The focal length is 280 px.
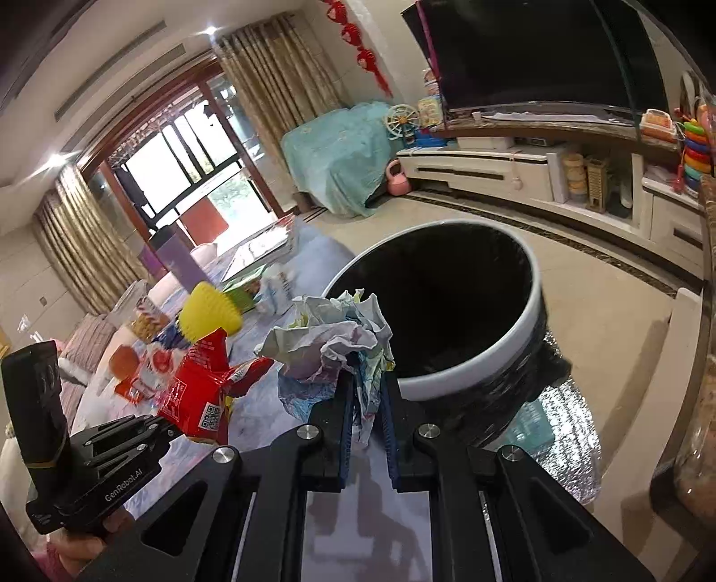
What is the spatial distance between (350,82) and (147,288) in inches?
105.36

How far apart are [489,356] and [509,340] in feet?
0.055

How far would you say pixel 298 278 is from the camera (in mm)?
380

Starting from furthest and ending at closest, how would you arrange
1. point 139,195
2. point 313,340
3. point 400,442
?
point 139,195 > point 313,340 > point 400,442

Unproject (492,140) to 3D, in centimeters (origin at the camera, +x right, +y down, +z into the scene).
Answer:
(56.5, -73.8, 96.4)

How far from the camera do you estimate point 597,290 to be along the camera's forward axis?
623 mm

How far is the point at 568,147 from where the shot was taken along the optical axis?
2.318 ft

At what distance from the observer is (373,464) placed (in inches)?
6.30

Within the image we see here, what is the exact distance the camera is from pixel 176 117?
7.600 ft

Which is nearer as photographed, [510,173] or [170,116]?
[510,173]

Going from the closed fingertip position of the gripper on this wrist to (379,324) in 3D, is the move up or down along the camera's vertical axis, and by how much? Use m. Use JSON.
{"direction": "up", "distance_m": 0.029}

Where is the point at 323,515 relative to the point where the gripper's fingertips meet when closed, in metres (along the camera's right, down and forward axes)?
(-0.027, 0.095, 0.009)

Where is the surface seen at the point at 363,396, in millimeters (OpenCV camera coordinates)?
(0, 36, 107)

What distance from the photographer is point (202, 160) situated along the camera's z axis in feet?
9.667

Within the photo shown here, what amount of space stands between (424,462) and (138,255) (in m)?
3.167

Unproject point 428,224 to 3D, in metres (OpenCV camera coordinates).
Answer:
(0.068, -0.088, 0.280)

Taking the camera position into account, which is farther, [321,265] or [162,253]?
[162,253]

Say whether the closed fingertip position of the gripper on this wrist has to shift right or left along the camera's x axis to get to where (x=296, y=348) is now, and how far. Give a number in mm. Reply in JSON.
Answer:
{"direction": "left", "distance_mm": 30}

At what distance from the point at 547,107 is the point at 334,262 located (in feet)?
3.655

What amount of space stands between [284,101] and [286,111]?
11.0 centimetres

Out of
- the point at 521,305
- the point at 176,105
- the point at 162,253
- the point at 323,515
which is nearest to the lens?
the point at 323,515

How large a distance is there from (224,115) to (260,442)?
287.0 cm

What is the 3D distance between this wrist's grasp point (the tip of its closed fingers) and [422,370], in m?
0.197

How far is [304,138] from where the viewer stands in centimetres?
191.4

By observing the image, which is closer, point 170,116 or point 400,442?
point 400,442

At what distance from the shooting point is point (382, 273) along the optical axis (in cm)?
31.0

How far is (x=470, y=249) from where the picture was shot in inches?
10.30
